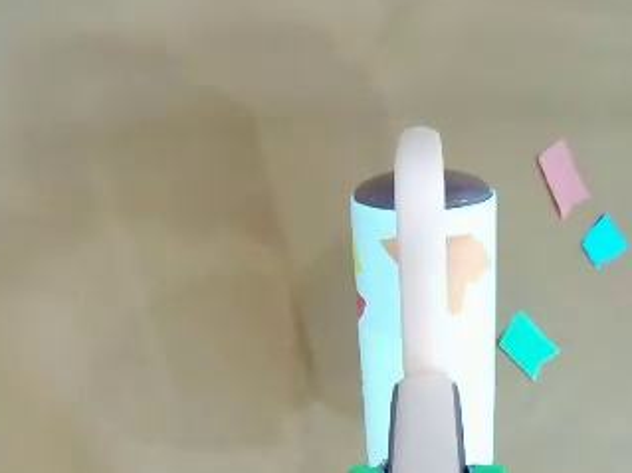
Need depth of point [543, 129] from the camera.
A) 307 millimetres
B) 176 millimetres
A) 307 millimetres

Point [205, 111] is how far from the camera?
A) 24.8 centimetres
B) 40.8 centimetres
A) 24.8 centimetres

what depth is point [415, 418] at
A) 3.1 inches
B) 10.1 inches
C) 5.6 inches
C) 5.6 inches

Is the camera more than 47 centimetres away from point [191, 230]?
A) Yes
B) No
B) No

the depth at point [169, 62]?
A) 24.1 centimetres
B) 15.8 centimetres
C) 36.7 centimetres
A) 24.1 centimetres

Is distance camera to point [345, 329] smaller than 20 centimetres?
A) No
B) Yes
A) No

